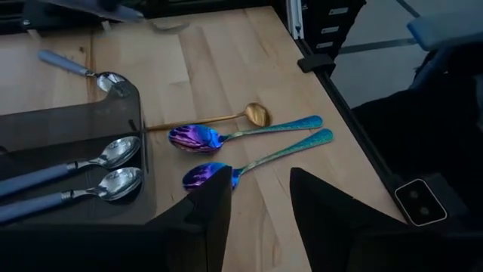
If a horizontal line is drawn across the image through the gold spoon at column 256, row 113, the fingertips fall below it.
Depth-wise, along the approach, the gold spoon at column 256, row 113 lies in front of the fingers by 22.1 centimeters.
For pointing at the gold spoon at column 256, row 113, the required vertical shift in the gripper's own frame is down.
